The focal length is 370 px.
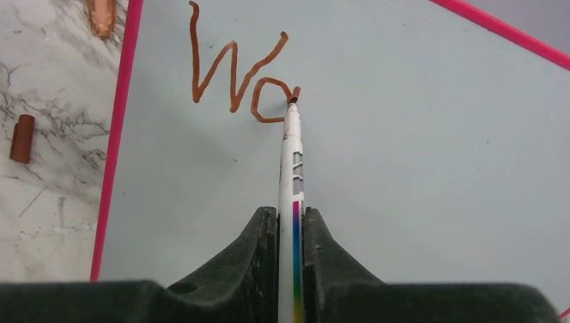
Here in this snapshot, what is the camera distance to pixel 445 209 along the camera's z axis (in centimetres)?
24.8

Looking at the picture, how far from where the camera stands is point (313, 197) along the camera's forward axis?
0.238m

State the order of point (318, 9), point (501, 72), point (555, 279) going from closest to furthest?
point (318, 9) < point (501, 72) < point (555, 279)

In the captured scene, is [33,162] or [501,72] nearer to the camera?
[501,72]

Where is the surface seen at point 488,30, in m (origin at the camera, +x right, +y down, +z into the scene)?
(0.098, -0.063, 0.175)

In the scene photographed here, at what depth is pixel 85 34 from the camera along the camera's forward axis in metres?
0.370

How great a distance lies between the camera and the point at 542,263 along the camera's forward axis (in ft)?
0.951

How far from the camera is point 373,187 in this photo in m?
0.235

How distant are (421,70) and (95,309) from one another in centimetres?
18.7

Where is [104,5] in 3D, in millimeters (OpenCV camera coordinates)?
(-175, -152, 373)

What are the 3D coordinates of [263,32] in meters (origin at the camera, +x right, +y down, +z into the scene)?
(-0.010, -0.060, 0.174)

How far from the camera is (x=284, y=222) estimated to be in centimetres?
13.5

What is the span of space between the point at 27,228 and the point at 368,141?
0.286 metres

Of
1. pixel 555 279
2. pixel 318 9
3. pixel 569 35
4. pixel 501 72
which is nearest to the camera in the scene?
pixel 318 9

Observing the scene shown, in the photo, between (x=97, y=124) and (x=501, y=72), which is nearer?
(x=501, y=72)

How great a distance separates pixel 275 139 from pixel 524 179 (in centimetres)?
16.5

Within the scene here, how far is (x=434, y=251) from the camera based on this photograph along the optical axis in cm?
27.5

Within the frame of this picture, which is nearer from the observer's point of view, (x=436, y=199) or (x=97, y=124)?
(x=436, y=199)

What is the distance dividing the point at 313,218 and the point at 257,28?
96 mm

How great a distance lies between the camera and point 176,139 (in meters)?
0.209

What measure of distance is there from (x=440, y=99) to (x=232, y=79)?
11.1 cm

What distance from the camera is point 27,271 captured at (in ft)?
1.006

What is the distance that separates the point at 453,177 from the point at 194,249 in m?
0.182
